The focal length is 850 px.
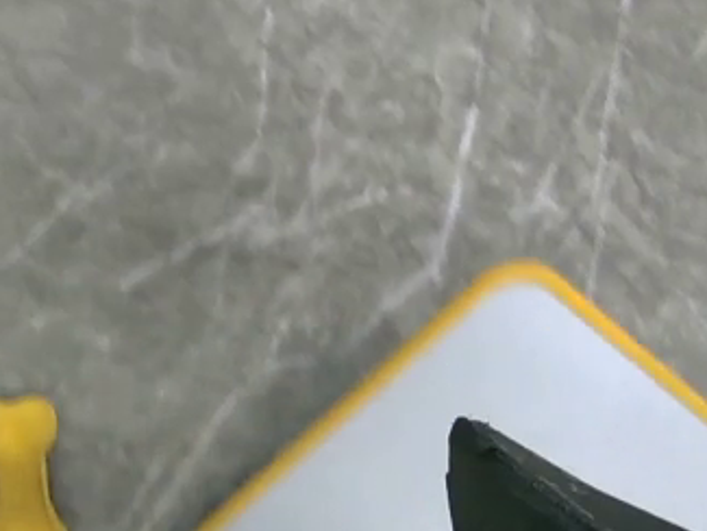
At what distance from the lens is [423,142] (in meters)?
0.478

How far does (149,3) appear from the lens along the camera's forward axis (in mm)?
402

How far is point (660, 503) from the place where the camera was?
372mm

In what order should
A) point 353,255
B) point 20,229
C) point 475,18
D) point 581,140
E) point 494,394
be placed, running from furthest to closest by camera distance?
point 581,140 > point 475,18 > point 353,255 > point 20,229 > point 494,394

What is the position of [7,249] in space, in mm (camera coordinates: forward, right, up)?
(361, -152, 8)

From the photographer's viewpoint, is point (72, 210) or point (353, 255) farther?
point (353, 255)

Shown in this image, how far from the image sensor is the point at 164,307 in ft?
1.300

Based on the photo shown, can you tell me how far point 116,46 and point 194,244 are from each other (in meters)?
0.099

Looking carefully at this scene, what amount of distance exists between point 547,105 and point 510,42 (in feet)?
0.141

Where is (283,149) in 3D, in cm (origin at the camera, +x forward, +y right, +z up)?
(43.4, -3.6, 5.8)

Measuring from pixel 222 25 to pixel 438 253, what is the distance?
166mm

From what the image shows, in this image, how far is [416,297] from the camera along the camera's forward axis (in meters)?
0.470

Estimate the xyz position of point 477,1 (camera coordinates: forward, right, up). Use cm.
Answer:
(50.2, 6.7, 14.7)

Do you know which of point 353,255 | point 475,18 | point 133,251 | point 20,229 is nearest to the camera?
point 20,229

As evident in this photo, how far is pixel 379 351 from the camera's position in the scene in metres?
0.456

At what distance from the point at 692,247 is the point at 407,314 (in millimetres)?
223

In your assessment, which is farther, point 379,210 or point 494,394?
point 379,210

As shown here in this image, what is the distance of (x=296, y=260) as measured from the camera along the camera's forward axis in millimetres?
434

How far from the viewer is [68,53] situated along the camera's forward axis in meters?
0.381

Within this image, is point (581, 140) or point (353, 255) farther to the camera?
point (581, 140)

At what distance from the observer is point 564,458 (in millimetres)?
354

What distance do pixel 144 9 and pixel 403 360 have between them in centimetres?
20.9

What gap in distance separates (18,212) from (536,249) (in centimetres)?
29.4
